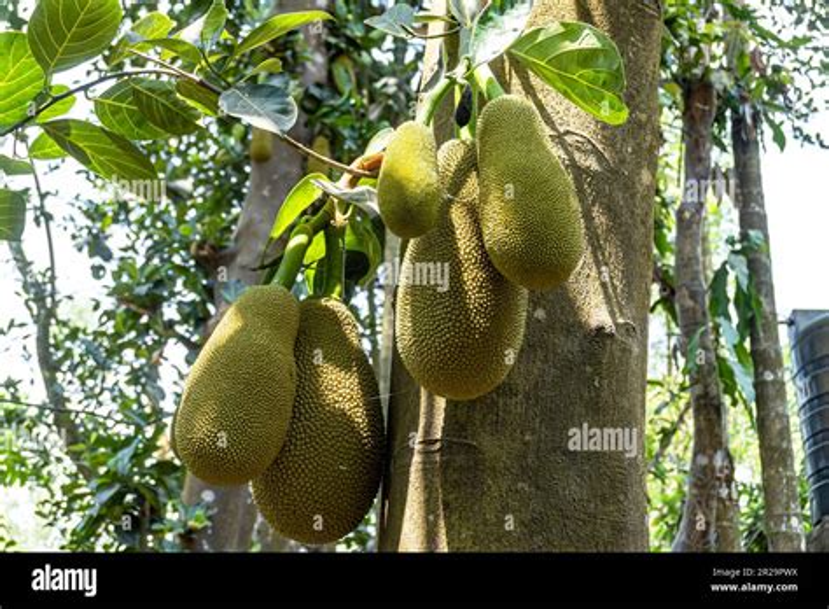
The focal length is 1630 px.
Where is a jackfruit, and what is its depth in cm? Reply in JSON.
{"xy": [466, 300], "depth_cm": 209.0}
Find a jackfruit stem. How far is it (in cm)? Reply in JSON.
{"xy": [334, 261], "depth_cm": 251.8}
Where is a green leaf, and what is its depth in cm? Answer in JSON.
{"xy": [578, 67], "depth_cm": 217.6}
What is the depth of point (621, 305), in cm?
222.1
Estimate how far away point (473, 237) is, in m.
2.136
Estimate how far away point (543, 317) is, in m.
2.178
